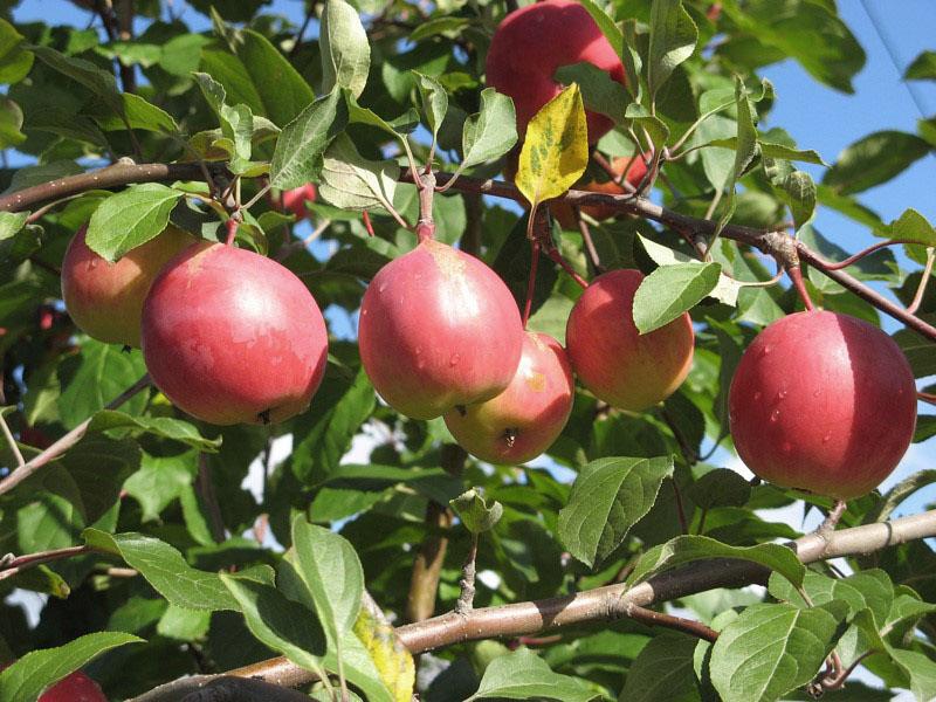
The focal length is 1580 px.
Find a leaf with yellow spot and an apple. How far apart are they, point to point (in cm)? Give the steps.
Leaf with yellow spot: pixel (553, 148), depth ≈ 50.3 cm
Apple: pixel (233, 337), depth ≈ 46.4 cm
Gap in the image plane ≈ 11.4 cm
Depth gap = 50.3 - 46.4 = 3.9 cm
Straight-line distance = √(gap in the image plane² + depth gap²) = √(11.4² + 3.9²) = 12.0 cm
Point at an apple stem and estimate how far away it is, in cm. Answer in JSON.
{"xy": [531, 280], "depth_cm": 53.6}
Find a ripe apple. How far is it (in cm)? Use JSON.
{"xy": [824, 405], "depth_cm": 48.4}
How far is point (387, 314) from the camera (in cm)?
47.0
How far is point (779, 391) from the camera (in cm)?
49.0
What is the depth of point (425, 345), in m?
0.47
